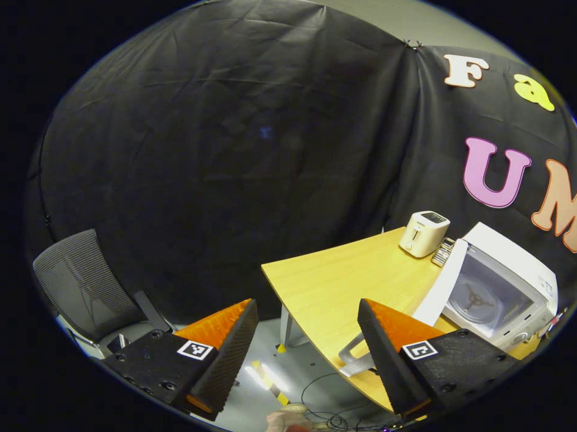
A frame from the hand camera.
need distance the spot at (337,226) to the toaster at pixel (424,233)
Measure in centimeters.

Just about 37.2 cm.

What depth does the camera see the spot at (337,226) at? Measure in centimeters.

That's 82.4 cm.

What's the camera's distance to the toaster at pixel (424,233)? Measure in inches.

I'd say 22.9 in.

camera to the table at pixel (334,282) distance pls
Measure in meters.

The table at pixel (334,282) sits about 0.493 m away.

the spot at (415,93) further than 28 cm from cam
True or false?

True

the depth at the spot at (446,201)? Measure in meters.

The depth is 0.694 m.

